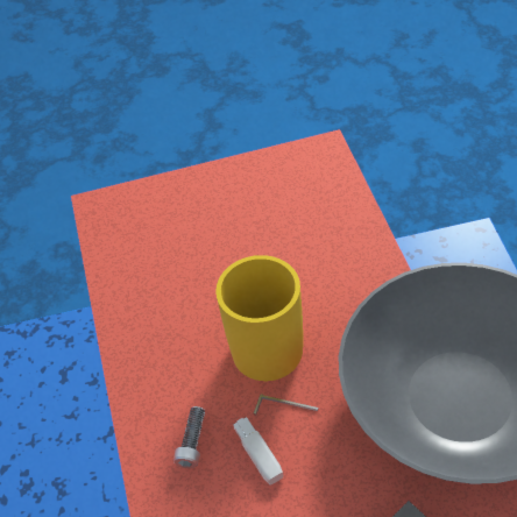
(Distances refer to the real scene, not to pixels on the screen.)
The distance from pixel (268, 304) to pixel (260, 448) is 121 mm.
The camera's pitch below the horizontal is 50 deg.
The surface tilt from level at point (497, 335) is 36 deg.
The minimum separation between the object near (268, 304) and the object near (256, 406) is 13 mm.
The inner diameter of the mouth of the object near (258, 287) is 55 mm.
